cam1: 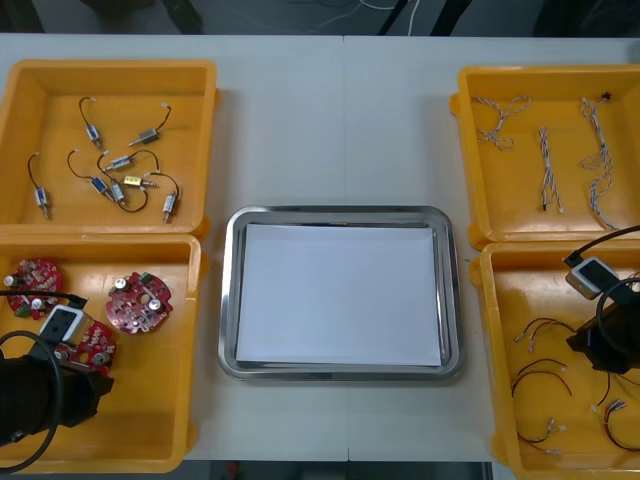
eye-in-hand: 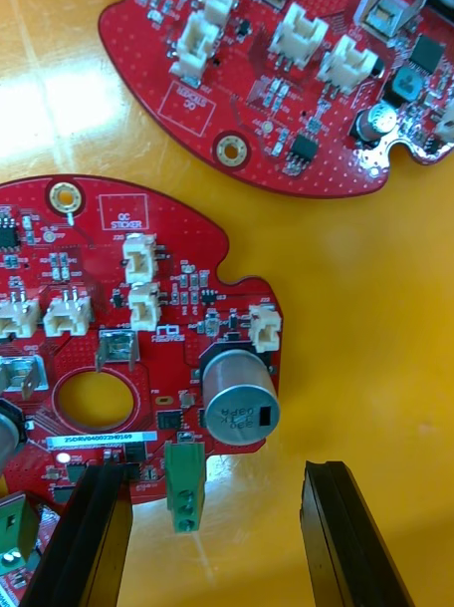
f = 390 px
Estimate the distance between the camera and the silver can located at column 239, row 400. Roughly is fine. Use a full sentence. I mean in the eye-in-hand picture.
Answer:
The camera is separated from the silver can located at column 239, row 400 by 3 inches.
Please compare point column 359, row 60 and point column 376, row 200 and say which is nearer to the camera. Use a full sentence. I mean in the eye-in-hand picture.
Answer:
From the camera's viewpoint, the closer of point column 359, row 60 and point column 376, row 200 is point column 359, row 60.
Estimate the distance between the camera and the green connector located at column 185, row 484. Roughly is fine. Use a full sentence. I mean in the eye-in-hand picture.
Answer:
The photo places the green connector located at column 185, row 484 at a depth of 4 inches.
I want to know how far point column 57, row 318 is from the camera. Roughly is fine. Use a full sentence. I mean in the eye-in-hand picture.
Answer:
From the lens, point column 57, row 318 is about 3 inches away.
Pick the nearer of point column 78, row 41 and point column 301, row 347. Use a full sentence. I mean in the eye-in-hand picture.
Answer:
Of the two, point column 78, row 41 and point column 301, row 347, the one nearest the camera is point column 78, row 41.
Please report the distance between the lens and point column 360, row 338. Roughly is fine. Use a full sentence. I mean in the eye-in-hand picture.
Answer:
From where the picture was taken, point column 360, row 338 is about 4 inches away.
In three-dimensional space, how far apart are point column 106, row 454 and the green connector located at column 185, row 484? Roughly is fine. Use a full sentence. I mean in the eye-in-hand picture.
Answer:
Point column 106, row 454 and the green connector located at column 185, row 484 are 1 inch apart.
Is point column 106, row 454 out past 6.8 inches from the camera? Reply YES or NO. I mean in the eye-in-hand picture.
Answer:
NO.
